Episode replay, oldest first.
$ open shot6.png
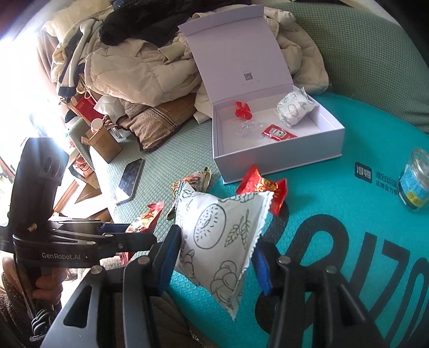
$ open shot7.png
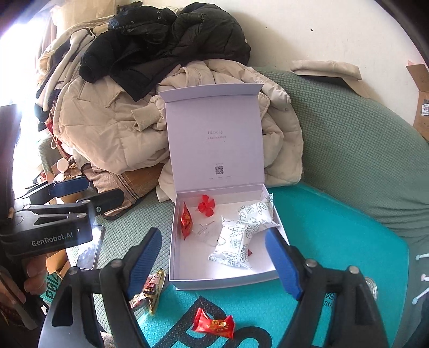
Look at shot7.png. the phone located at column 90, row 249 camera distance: 32.3 centimeters
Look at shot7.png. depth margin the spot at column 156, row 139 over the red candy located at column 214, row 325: 17.2 centimeters
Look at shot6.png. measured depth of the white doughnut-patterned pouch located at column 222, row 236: 9.4 centimeters
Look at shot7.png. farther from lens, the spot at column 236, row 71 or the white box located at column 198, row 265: the spot at column 236, row 71
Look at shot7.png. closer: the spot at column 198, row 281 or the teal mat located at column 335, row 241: the spot at column 198, row 281
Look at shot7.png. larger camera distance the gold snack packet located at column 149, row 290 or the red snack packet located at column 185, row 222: the red snack packet
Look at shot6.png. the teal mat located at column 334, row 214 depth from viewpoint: 18.1 centimeters
